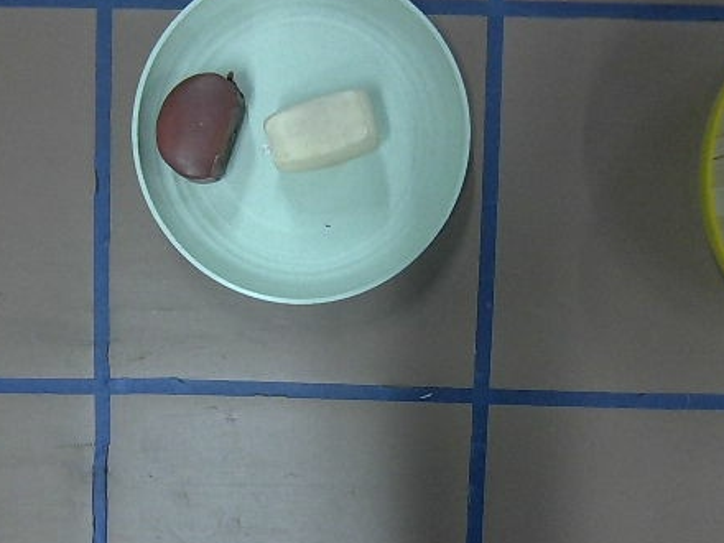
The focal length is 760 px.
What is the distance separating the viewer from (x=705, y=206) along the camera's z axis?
0.48 meters

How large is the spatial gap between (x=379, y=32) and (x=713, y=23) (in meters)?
0.20

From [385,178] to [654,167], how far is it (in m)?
0.17

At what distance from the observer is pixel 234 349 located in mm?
479

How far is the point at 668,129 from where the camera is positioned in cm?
48.6

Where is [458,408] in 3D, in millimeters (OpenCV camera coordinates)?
(61, 87, 483)

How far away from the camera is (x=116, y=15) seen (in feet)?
1.56

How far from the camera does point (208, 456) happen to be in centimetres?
47.9

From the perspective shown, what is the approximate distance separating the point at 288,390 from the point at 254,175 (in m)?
0.14

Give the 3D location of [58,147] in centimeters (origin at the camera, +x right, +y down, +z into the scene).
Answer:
(-19.1, -7.8, 47.6)

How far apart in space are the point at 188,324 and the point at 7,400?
0.417 feet

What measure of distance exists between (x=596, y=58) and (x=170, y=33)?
0.26 meters

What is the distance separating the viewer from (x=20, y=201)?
475 millimetres

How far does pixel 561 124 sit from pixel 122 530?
0.38 meters

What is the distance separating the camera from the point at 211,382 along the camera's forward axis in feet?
1.57

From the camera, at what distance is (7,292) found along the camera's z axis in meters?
0.47

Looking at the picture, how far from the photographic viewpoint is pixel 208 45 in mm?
469

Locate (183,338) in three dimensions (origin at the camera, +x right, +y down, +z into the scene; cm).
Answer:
(-11.4, 4.2, 47.8)
